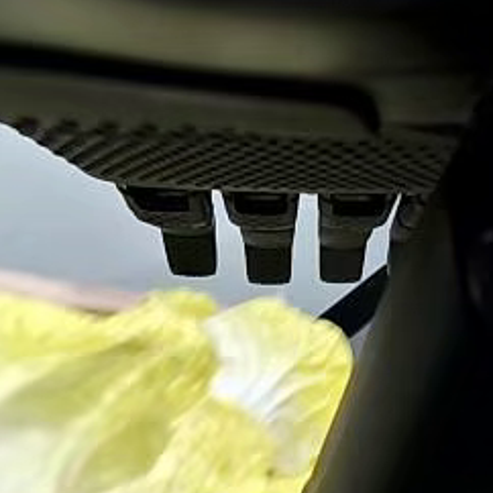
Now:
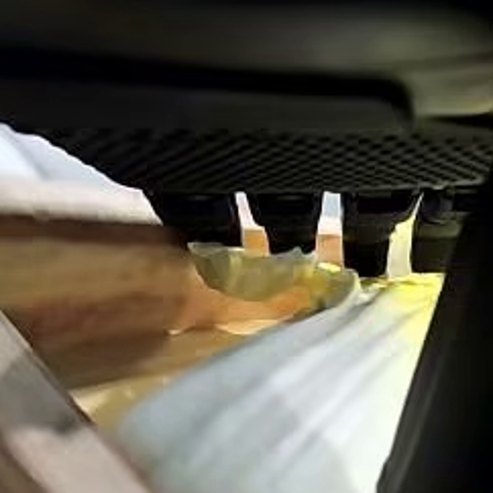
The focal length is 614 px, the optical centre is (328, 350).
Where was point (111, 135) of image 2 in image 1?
on the gripper
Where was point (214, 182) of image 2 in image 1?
on the gripper
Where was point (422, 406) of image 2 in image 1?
on the gripper
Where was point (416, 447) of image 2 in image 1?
on the gripper
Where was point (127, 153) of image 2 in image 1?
on the gripper
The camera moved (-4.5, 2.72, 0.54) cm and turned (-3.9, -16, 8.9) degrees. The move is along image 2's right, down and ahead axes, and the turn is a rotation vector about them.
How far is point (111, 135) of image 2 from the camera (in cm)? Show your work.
Same point in image 1: it moves with the camera, so can't triangulate
Depth ~ 7.1 cm
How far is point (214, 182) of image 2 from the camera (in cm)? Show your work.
Same point in image 1: it moves with the camera, so can't triangulate
Depth ~ 8.9 cm
